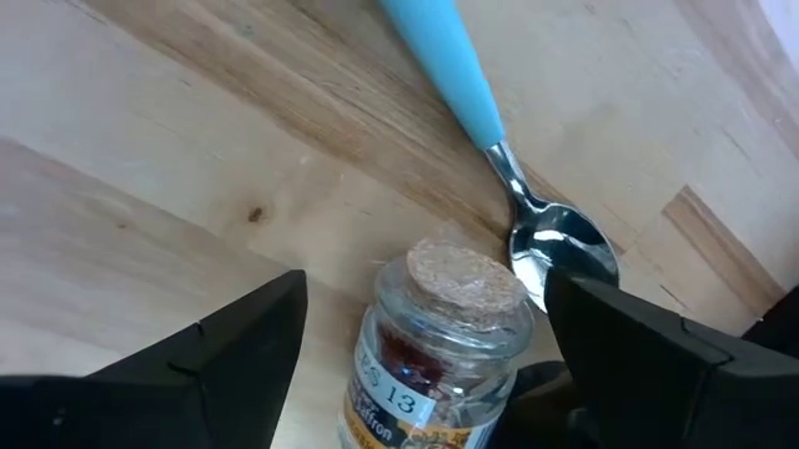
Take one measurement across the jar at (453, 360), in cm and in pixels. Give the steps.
Physical span ~ 4.0 cm
Opposite edges: (359, 337), (515, 375)
Span in pixels = sqrt((515 - 359)**2 + (375 - 337)**2) = 161 px
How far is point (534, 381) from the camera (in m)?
0.13
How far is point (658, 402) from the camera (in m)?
0.07
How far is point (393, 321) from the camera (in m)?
0.09
